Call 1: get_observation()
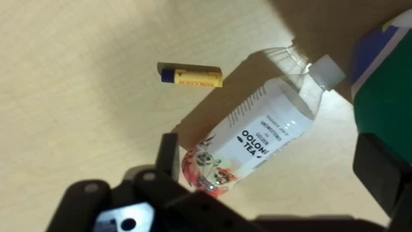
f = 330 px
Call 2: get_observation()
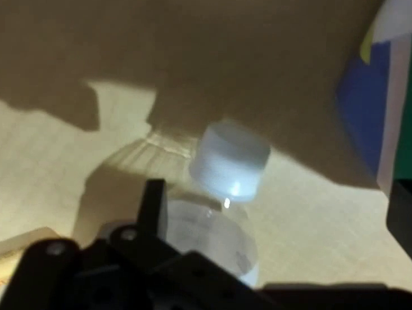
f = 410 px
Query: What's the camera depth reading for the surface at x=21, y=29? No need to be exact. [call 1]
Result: ~355 millimetres
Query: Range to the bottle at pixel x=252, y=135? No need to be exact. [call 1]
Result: ~338 millimetres
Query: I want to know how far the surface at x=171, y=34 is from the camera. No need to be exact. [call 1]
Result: ~349 millimetres
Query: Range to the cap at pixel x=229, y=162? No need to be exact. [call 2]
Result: ~177 millimetres
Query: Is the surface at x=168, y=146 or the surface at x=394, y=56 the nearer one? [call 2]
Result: the surface at x=394, y=56
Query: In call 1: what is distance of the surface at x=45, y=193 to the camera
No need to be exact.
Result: ~483 millimetres
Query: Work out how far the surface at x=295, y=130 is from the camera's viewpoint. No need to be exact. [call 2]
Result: ~224 millimetres
